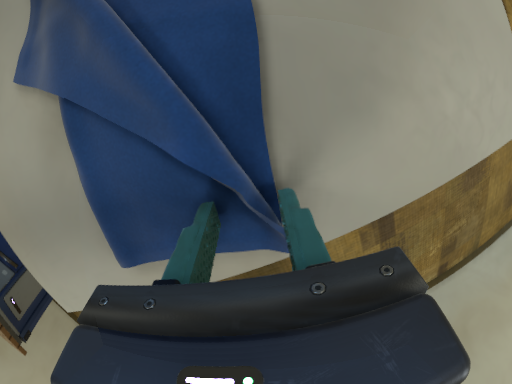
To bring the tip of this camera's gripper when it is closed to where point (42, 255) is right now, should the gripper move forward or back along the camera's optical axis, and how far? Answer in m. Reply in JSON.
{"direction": "forward", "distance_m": 0.050}

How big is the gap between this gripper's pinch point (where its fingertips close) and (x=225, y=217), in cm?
2.2

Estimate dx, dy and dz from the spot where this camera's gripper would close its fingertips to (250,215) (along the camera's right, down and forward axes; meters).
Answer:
(0.001, 0.006, 0.011)

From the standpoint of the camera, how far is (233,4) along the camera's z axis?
105 millimetres

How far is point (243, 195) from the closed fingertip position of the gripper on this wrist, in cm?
2.0

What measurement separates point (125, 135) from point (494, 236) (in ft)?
8.349

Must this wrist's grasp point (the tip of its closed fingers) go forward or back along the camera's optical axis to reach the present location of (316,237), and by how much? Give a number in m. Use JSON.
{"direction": "back", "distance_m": 0.058}

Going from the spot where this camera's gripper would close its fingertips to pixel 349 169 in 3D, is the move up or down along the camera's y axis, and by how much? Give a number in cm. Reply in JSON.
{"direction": "up", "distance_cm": 2.8}

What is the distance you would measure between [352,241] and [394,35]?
3.814 ft

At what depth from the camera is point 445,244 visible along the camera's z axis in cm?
119.2

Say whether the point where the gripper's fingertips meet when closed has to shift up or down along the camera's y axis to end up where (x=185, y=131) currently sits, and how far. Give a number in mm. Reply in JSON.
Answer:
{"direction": "up", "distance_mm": 46}

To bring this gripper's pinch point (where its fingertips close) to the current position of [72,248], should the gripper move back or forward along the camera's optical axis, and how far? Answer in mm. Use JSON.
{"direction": "forward", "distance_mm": 41}

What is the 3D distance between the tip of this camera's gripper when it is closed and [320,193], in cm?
5.7

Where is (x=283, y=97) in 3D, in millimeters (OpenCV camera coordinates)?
(18, -61, 137)

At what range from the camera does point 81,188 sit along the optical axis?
16.2 cm

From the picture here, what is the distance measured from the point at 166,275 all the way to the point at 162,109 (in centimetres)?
9.1

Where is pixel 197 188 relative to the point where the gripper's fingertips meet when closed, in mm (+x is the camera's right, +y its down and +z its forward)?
(-36, -13, 2)

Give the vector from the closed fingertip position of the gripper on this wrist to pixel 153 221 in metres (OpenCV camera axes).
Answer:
(-0.076, 0.012, 0.013)

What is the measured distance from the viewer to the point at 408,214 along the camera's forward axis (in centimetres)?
106.7

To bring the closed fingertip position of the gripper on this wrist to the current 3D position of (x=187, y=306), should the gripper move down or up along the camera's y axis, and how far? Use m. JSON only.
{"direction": "down", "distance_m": 0.022}
